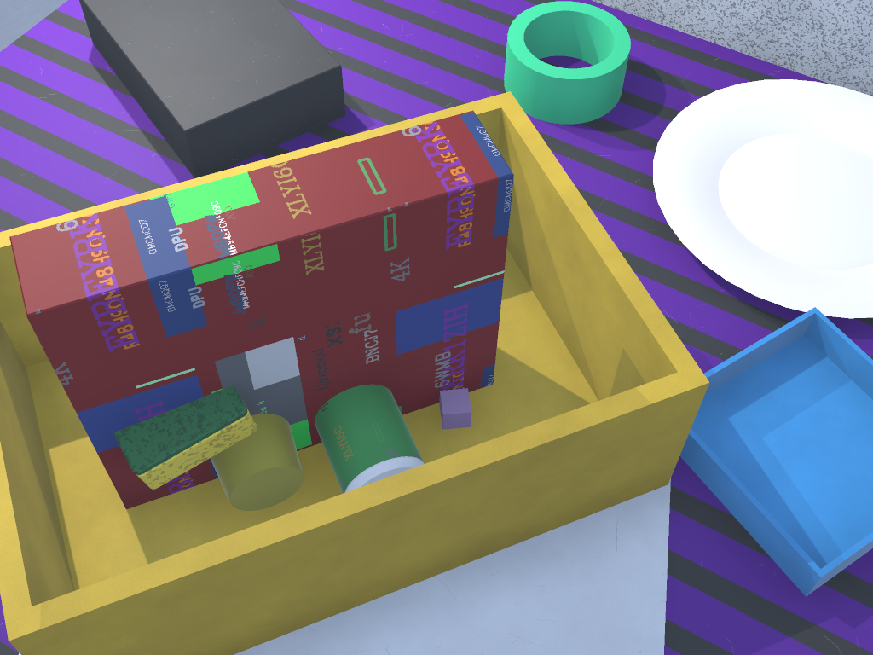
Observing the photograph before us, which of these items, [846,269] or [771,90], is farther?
[771,90]

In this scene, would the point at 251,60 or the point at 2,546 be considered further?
the point at 251,60

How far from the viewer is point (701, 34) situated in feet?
3.063

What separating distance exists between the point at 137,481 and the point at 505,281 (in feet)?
0.977

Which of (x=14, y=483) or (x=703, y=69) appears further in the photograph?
(x=703, y=69)

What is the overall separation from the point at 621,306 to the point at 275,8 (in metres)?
0.438

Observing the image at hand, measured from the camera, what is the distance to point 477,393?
701 millimetres

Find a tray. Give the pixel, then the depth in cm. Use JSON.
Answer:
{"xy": [793, 446], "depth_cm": 68.0}

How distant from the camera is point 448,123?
565 mm

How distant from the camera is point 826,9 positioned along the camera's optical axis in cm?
85.5

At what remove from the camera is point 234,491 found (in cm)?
60.7

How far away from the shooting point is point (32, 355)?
70.4 cm

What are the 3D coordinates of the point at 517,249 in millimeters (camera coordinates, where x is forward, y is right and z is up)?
(759, 60, 58)

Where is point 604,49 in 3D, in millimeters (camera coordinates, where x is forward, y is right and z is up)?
(888, 145, 241)

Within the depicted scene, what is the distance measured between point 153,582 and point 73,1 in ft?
2.176

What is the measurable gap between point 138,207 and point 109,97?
1.320ft

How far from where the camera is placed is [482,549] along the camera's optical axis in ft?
2.046

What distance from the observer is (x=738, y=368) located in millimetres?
704

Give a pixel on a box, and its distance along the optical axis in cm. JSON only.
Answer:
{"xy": [279, 288], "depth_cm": 54.0}
